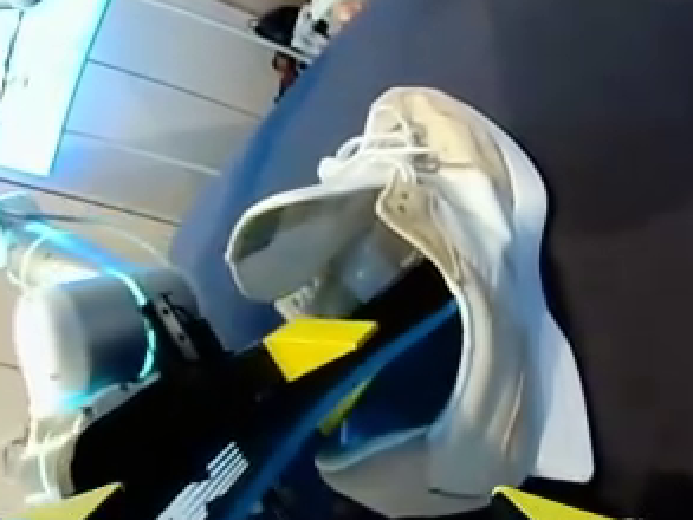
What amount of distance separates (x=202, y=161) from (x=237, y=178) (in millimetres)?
1879

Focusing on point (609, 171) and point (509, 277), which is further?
point (609, 171)

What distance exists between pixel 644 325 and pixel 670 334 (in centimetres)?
1.5

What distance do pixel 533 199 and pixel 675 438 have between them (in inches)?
5.51

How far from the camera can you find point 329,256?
0.246 m

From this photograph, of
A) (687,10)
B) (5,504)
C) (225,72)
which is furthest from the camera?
(225,72)

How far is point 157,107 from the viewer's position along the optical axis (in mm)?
2449

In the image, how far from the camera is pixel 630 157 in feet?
0.755

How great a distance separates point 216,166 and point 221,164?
0.033 meters

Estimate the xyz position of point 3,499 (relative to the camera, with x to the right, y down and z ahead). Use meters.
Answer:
(-1.596, 1.093, 1.730)

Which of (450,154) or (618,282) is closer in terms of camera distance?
(618,282)

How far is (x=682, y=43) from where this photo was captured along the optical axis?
0.209 meters

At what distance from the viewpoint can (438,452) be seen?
186 millimetres

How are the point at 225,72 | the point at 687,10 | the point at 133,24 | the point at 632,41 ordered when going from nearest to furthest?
the point at 687,10
the point at 632,41
the point at 133,24
the point at 225,72

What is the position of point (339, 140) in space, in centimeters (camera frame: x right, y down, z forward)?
(-0.6, -12.6, 51.8)

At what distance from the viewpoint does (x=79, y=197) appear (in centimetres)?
206.8

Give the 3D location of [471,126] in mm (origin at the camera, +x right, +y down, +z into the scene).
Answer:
(69, -74, 264)

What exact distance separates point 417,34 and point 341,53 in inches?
6.22

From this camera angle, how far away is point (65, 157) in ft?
6.706

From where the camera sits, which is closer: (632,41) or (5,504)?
(632,41)

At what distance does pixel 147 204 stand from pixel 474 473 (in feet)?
7.620

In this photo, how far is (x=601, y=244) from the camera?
23.5 centimetres

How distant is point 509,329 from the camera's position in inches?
8.14
